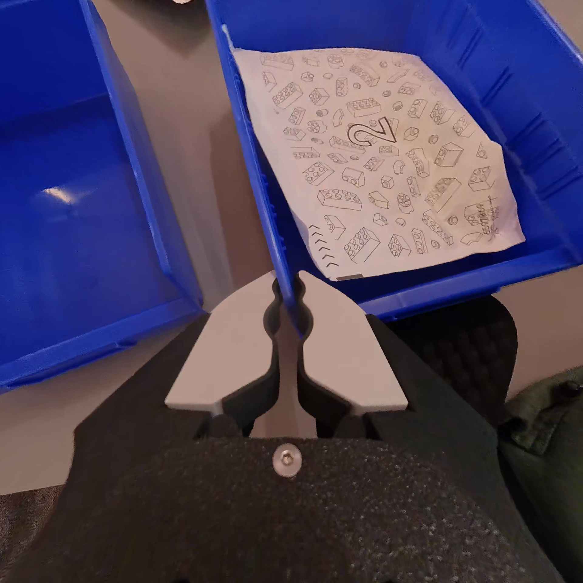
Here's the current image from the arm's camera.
**Can you tell if the spot at (367, 146) is closer to the camera than the spot at (139, 167)?**
No.

**Give me the depth of the spot at (149, 167). Round it. Answer in a sentence.**
I'd estimate 18 centimetres.

**I want to know how far the spot at (305, 396) is from the spot at (367, 146). Round it. Tell me briefly.**
20 centimetres or so.

**If you measured straight from the spot at (573, 284) to the spot at (149, 167) with a ruler, what would you get? Round it. Tell me briefly.**
Straight line: 39 centimetres.

**Of the spot at (403, 364) and the spot at (51, 499), which has the smaller depth? Answer in a sentence.**
The spot at (403, 364) is in front.

**How far is the spot at (139, 167) to the spot at (403, 364)? Round it. Tell me briefly.**
Estimated: 17 centimetres.

